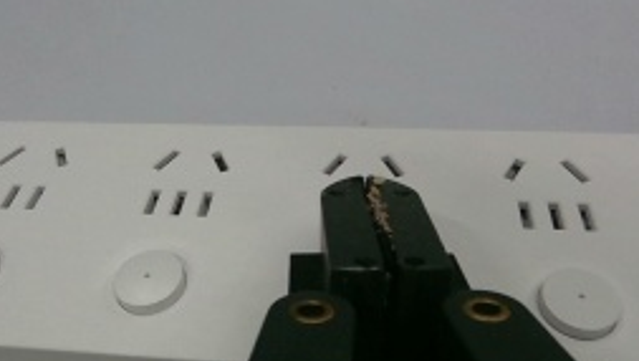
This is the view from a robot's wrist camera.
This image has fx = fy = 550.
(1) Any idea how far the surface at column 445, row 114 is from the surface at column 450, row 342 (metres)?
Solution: 0.141 meters
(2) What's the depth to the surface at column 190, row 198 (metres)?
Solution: 0.126 meters
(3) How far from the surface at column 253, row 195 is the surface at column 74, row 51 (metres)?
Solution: 0.165 meters
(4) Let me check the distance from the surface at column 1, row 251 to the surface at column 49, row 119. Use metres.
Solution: 0.104 meters
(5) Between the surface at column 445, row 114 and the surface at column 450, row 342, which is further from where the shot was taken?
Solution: The surface at column 445, row 114
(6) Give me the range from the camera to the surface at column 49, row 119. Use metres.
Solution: 0.208 meters
